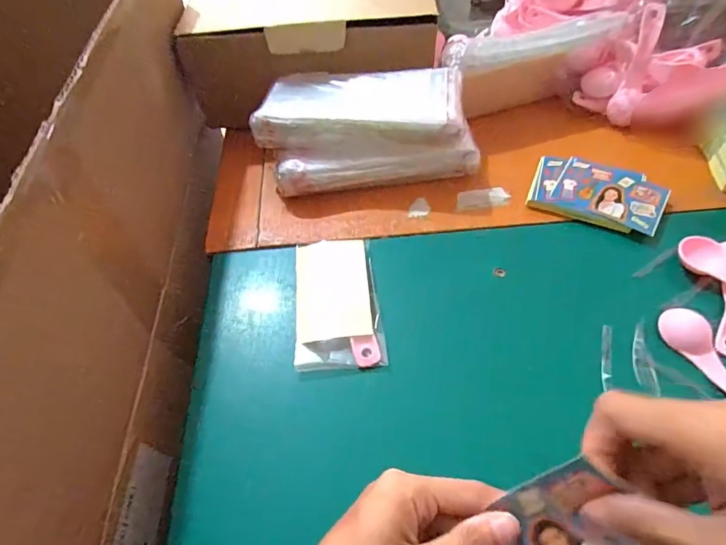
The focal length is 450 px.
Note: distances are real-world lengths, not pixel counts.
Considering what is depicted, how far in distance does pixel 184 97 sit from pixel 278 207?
0.150m

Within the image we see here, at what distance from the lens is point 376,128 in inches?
15.49

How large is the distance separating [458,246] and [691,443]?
0.255 metres

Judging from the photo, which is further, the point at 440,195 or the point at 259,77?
the point at 259,77

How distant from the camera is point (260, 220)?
436 millimetres

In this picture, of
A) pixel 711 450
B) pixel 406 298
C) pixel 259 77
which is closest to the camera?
pixel 711 450

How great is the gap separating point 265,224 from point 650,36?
1.395 feet

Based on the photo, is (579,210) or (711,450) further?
(579,210)

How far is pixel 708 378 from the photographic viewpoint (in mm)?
321

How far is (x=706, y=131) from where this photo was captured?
0.434 meters

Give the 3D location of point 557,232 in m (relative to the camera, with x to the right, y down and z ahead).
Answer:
(0.176, -0.037, 0.404)

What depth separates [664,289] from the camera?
0.365 m

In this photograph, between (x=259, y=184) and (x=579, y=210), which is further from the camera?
(x=259, y=184)

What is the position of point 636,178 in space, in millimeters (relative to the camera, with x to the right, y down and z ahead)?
(258, -89, 421)

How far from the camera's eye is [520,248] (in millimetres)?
400

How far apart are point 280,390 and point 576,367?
0.738 feet

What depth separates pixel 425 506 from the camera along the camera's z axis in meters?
0.212

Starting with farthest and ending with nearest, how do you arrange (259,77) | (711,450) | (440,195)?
(259,77), (440,195), (711,450)

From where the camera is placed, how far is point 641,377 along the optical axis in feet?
1.067

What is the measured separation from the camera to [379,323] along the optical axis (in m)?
0.359

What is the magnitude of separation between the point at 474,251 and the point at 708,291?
7.35 inches

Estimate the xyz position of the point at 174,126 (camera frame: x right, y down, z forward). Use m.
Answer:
(-0.192, -0.149, 0.452)

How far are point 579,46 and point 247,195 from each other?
1.264ft
